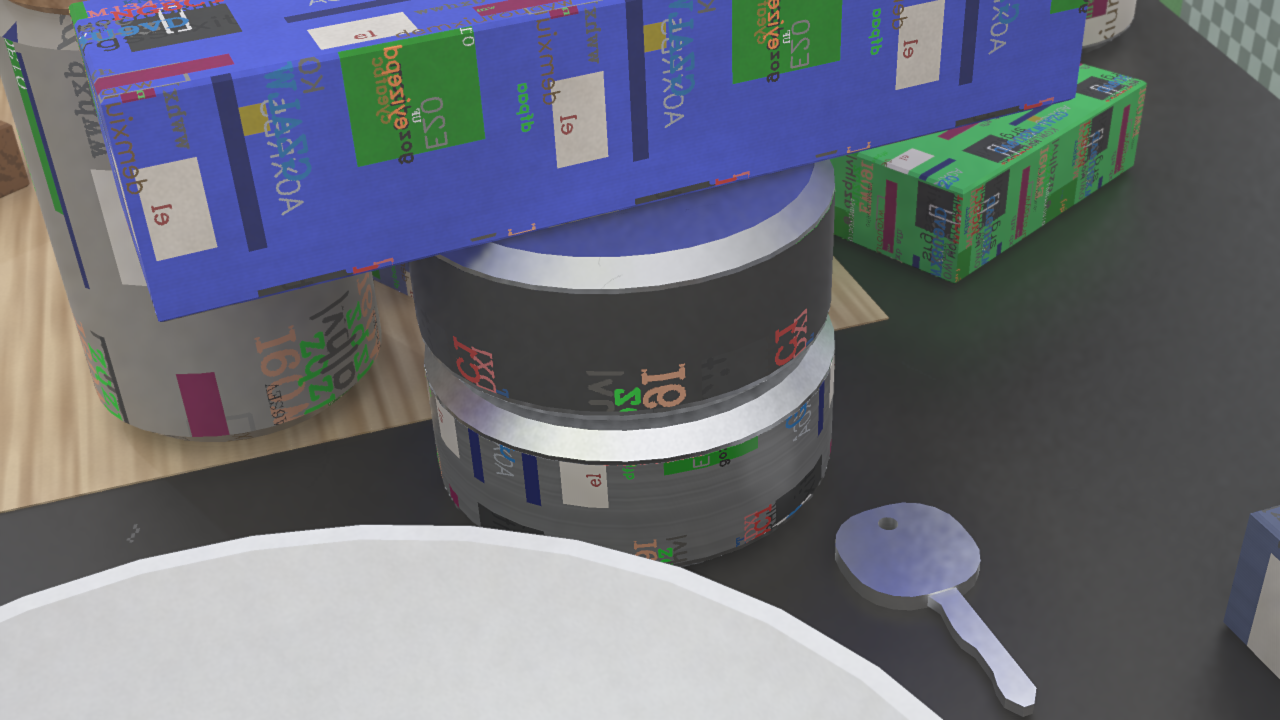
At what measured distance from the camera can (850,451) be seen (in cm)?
32.0

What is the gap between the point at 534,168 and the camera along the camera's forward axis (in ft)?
0.836

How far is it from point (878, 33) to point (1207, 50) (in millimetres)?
273

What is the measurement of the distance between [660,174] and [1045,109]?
0.564ft

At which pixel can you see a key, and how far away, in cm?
(927, 575), 28.1 cm

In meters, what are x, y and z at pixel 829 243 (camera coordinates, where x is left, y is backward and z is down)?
(-0.036, -0.281, -0.022)

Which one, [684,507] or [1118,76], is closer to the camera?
[684,507]

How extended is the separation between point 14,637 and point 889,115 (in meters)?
0.179

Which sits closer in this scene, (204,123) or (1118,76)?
(204,123)

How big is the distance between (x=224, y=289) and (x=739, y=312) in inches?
3.50

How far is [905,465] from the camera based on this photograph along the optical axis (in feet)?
1.034

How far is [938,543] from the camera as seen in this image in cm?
28.9

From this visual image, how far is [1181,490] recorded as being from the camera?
30.4 cm

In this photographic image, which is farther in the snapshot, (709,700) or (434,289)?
(434,289)

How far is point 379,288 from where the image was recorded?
38.6 centimetres

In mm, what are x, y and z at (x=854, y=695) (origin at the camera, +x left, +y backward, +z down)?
(-25, -173, 40)

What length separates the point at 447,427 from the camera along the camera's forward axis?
0.950 ft

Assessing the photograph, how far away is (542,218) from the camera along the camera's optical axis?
10.25 inches
